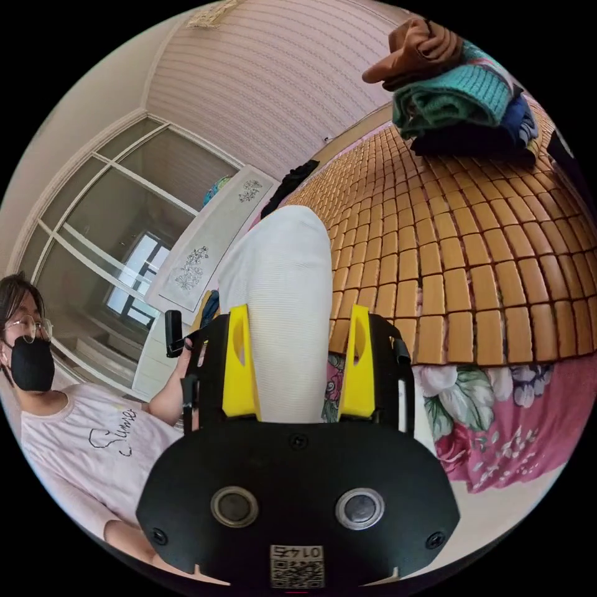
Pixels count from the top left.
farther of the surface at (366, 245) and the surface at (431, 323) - The surface at (366, 245)
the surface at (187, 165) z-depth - 6 feet
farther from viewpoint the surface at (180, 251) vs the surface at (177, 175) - The surface at (177, 175)
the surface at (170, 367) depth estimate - 4 feet
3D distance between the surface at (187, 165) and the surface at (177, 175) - 1 foot
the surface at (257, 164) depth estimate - 6 feet
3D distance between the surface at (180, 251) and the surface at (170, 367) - 3 feet
